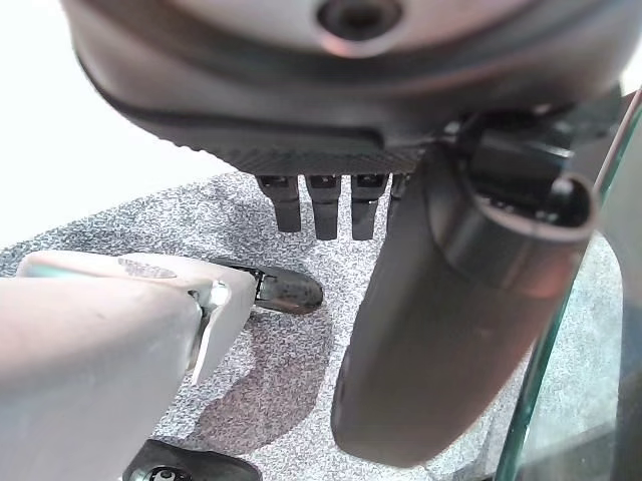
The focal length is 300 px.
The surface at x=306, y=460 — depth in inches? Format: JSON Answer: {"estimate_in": 18.9}
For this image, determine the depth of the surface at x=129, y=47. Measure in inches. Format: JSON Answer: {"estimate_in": 1.8}
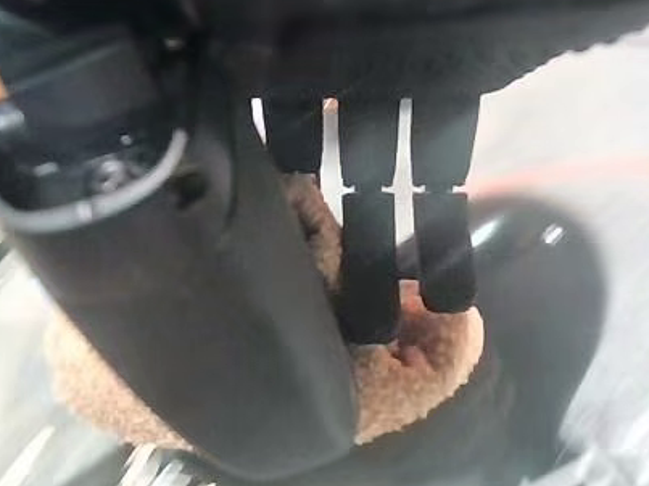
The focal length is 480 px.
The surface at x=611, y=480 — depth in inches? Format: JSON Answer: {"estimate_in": 4.5}
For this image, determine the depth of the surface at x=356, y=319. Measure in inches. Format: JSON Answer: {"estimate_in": 4.0}
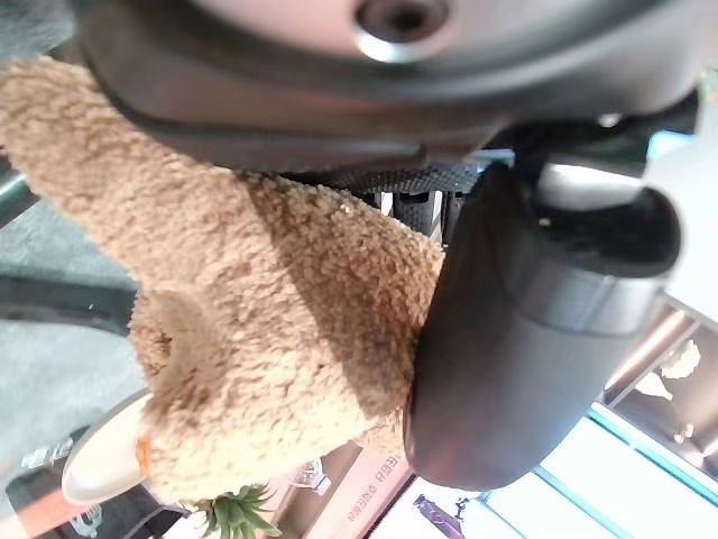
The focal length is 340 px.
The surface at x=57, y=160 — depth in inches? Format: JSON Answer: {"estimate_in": 2.7}
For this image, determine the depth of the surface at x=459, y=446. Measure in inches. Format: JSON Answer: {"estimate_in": 2.9}
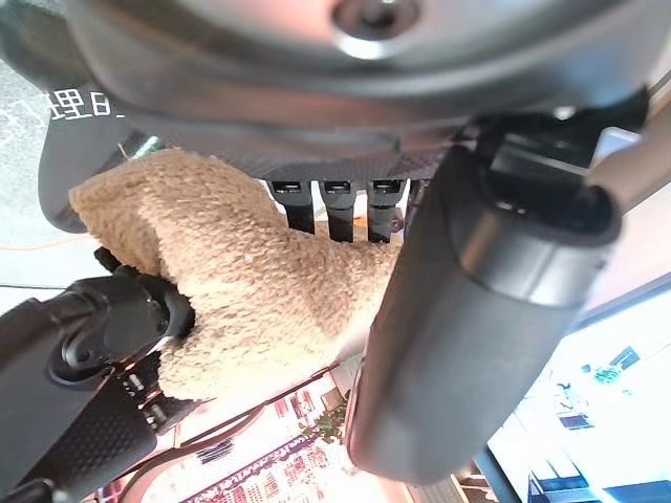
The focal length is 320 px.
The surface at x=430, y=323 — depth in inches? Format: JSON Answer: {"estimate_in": 2.4}
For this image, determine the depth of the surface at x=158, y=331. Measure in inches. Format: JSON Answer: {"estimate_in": 5.1}
